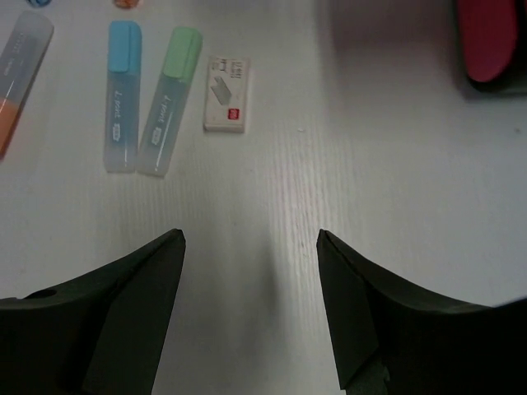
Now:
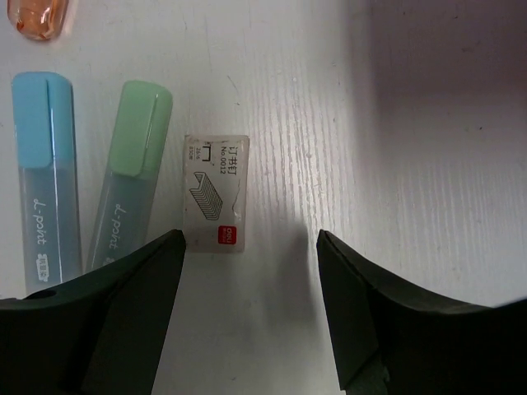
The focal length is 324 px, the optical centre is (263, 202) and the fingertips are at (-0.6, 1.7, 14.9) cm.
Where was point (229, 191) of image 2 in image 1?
[236, 88]
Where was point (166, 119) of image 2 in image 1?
[198, 49]
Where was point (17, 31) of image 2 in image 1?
[113, 3]
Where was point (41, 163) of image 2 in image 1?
[122, 68]
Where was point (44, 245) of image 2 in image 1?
[119, 118]
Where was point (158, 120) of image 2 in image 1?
[193, 48]
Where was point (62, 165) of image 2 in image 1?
[133, 73]
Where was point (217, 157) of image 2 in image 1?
[229, 68]
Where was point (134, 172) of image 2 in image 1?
[178, 75]
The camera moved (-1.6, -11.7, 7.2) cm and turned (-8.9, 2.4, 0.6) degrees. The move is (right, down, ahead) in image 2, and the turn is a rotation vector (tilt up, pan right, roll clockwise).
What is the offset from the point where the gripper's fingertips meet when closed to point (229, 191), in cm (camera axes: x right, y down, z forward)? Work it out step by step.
In image 1: (236, 88)
Lens distortion: small
With the camera's turn undone = (236, 88) rotated by (8.9, -2.4, -0.6) degrees = (218, 27)
Disparity in y = 27 − 191 = -164 px
Pixels from centre = 27 − 202 = -175 px
Depth = (focal length × move down − pixels from centre × move ahead) / disparity = (324 × (-11.7) − (-175) × 7.2) / (-164) = (-3790.8 − (-1260)) / (-164) = -2530.8 / (-164) = 15.4 cm
Right of the camera = (x − centre x) × depth / focal length = (229 − 263) × 15.4 / 324 = -1.6 cm
Down from the camera = (y − centre y) × depth / focal length = (191 − 202) × 15.4 / 324 = -0.5 cm
From the fingertips = (right, down, depth) − fingertips = (-1.6, -0.5, 15.4) − (-0.6, 1.7, 14.9) = (-1.0, -2.2, 0.5) cm
Would closing now pinch that exact spot? no
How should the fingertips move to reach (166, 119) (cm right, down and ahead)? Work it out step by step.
In image 1: (198, 49)
Lens distortion: small
With the camera's turn undone = (198, 49) rotated by (8.9, -2.4, -0.6) degrees = (175, -19)
Disparity in y = -19 − 119 = -138 px
Pixels from centre = -19 − 202 = -221 px
Depth = (focal length × move down − pixels from centre × move ahead) / disparity = (324 × (-11.7) − (-221) × 7.2) / (-138) = (-3790.8 − (-1591.2)) / (-138) = -2199.6 / (-138) = 15.9 cm
Right of the camera = (x − centre x) × depth / focal length = (166 − 263) × 15.9 / 324 = -4.8 cm
Down from the camera = (y − centre y) × depth / focal length = (119 − 202) × 15.9 / 324 = -4.1 cm
From the fingertips = (right, down, depth) − fingertips = (-4.8, -4.1, 15.9) − (-0.6, 1.7, 14.9) = (-4.2, -5.8, 1.0) cm
Would closing now pinch that exact spot? no
